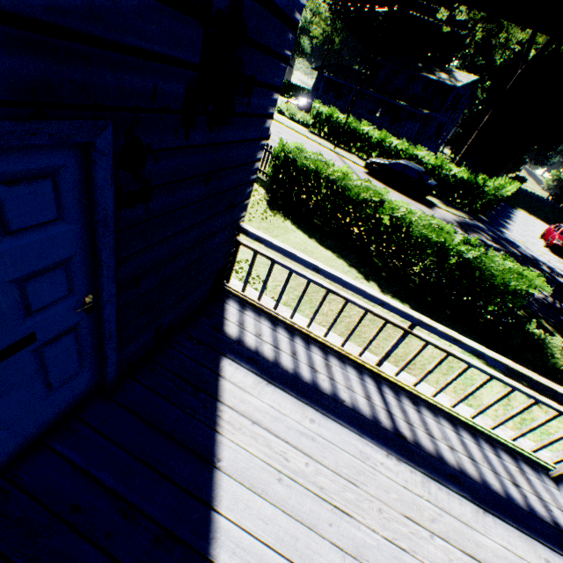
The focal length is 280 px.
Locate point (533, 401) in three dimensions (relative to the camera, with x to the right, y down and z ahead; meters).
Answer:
(2.84, 1.35, 3.17)

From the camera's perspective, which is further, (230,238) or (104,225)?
(230,238)

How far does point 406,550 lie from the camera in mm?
2363

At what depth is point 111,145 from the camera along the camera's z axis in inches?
54.7

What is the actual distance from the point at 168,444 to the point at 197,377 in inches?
26.4

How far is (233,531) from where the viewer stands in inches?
82.4

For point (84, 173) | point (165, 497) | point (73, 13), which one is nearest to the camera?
point (73, 13)

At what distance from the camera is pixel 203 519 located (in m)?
2.09

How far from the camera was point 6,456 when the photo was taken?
6.28ft

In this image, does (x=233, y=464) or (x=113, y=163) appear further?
(x=233, y=464)

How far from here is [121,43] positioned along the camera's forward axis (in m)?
1.22

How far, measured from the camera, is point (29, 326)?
1.59 m

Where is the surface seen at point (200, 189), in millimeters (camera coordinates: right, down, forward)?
(-674, -762, 2332)

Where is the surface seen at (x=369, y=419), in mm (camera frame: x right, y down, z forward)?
(1004, 1580, 3230)

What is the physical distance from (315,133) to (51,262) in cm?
2976

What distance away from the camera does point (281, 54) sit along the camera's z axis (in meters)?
2.45

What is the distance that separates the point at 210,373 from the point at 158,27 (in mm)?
2770

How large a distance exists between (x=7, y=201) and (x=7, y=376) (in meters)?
1.06

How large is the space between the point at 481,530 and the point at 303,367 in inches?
88.7

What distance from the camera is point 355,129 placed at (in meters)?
24.3

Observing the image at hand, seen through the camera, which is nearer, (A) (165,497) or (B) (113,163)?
(B) (113,163)

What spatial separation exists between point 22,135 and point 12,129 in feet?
0.12

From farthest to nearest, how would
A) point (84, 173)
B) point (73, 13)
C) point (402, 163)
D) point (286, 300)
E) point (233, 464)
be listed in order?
point (402, 163) → point (286, 300) → point (233, 464) → point (84, 173) → point (73, 13)
